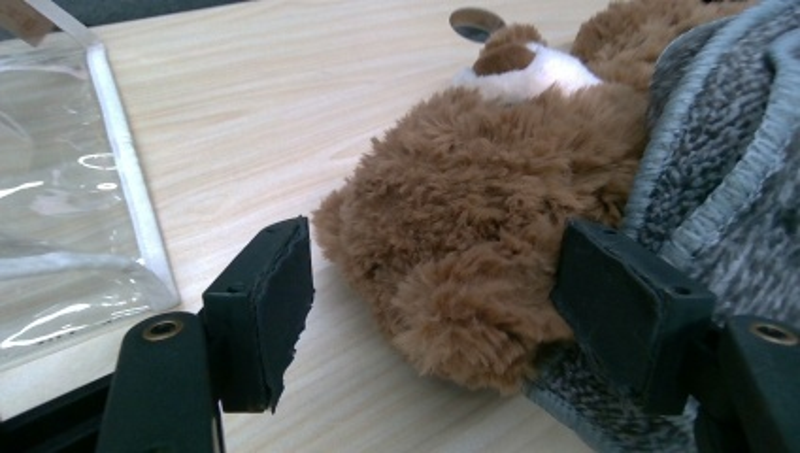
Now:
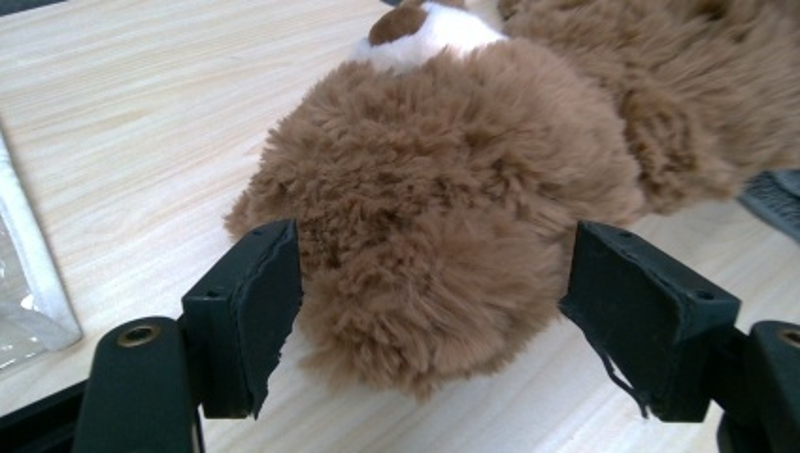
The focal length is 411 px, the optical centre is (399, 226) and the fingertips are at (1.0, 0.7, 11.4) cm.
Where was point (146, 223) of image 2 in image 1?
[240, 209]
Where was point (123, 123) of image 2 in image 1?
[225, 120]
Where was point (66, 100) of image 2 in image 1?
[179, 96]
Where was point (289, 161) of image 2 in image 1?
[399, 166]
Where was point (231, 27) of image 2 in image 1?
[323, 46]
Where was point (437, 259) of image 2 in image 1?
[544, 263]
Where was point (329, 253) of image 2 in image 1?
[430, 252]
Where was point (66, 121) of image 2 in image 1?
[178, 114]
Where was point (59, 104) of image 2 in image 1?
[173, 99]
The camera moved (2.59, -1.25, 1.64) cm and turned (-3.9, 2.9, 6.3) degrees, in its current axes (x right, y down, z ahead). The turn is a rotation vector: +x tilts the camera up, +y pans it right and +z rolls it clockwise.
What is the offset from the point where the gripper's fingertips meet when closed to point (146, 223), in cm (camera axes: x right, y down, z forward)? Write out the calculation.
Same point in image 1: (240, 209)
Lens distortion: small
With the camera's turn undone = (240, 209) rotated by (3.9, -2.9, -6.3) degrees = (212, 199)
Disparity in x = 212 - 146 = 66 px
Pixels from centre = 212 - 399 = -187 px
Depth = (focal length * move right - pixels from centre * move ahead) / disparity = (411 * 2.59 - (-187) * 1.64) / 66 = (1064.49 - (-306.68)) / 66 = 1371.17 / 66 = 20.8 cm
Right of the camera ≈ -13.0 cm
Down from the camera ≈ -0.2 cm
Offset = (right, down, depth) - fingertips = (-13.0, -0.2, 20.8) - (1.0, 0.7, 11.4) = (-14.0, -0.9, 9.4) cm
Between the fingers? no
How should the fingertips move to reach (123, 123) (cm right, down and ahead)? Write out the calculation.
Same point in image 1: (225, 120)
Lens distortion: small
With the camera's turn undone = (225, 120) rotated by (3.9, -2.9, -6.3) degrees = (184, 109)
Disparity in x = 184 - 123 = 61 px
Pixels from centre = 184 - 399 = -215 px
Depth = (focal length * move right - pixels from centre * move ahead) / disparity = (411 * 2.59 - (-215) * 1.64) / 61 = (1064.49 - (-352.6)) / 61 = 1417.09 / 61 = 23.2 cm
Right of the camera ≈ -15.8 cm
Down from the camera ≈ -5.9 cm
Offset = (right, down, depth) - fingertips = (-15.8, -5.9, 23.2) - (1.0, 0.7, 11.4) = (-16.8, -6.6, 11.8) cm
Between the fingers? no
